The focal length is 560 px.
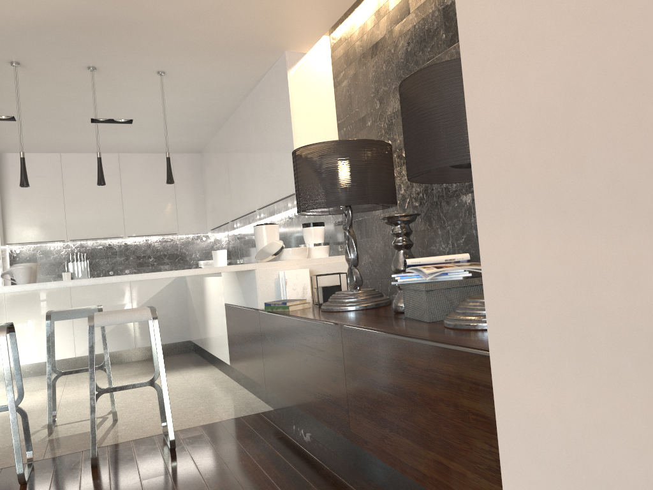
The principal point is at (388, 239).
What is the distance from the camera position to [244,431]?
3365 millimetres

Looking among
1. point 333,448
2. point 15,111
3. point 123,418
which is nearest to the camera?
point 333,448

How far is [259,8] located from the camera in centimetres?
333

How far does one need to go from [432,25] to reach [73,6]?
78.2 inches

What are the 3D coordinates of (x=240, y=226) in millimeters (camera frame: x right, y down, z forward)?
(-1756, -157, 6653)

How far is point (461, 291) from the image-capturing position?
7.72 ft

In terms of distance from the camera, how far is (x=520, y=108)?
1040mm

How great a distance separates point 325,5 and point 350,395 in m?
2.28

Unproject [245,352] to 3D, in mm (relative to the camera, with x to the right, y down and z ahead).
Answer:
(-1091, 861, 4276)

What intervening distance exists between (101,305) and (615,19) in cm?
403

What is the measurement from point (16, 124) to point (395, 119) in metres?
3.96

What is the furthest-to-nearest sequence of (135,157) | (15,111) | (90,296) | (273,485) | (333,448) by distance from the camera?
(135,157)
(90,296)
(15,111)
(333,448)
(273,485)

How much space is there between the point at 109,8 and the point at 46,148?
3.87 m

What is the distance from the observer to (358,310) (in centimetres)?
309

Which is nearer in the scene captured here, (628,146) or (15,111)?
(628,146)

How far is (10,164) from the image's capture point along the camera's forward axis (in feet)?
20.7

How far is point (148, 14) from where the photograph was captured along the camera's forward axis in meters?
3.28

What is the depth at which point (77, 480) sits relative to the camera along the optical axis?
2.79 meters

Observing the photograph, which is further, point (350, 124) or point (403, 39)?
point (350, 124)

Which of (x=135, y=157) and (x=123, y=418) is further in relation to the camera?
(x=135, y=157)

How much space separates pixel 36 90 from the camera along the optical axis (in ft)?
14.3

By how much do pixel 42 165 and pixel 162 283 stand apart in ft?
6.23

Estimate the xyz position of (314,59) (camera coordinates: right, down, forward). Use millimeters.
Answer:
(-540, -1324, 4135)
